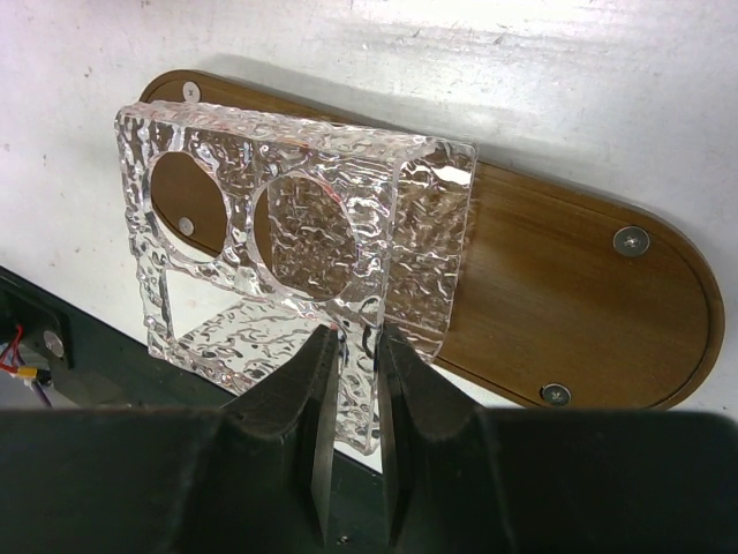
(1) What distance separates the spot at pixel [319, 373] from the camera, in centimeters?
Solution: 9.8 cm
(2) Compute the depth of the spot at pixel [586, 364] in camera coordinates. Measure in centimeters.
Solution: 19.0 cm
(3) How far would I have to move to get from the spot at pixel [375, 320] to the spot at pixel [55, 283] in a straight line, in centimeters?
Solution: 42.8 cm
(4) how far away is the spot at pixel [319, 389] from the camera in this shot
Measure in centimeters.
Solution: 9.1 cm
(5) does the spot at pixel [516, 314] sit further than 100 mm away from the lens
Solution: yes
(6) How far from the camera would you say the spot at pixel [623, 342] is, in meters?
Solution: 0.180 m
